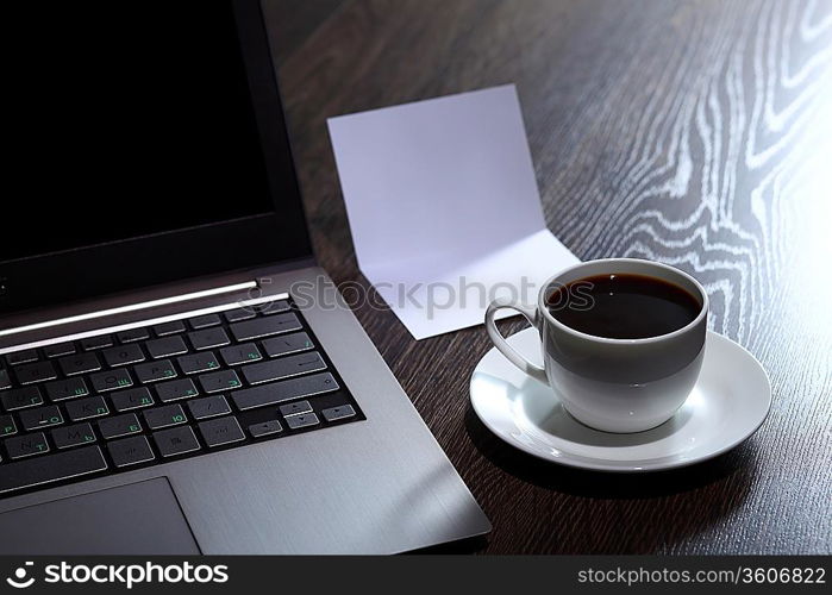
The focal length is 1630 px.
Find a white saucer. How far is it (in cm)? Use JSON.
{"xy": [650, 450], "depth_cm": 73.3}
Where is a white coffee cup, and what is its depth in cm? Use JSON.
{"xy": [612, 363], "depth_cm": 71.9}
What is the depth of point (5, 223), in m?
0.836
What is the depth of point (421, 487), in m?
0.725
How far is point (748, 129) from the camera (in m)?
1.041
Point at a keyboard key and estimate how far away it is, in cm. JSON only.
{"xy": [283, 390], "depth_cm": 77.9}
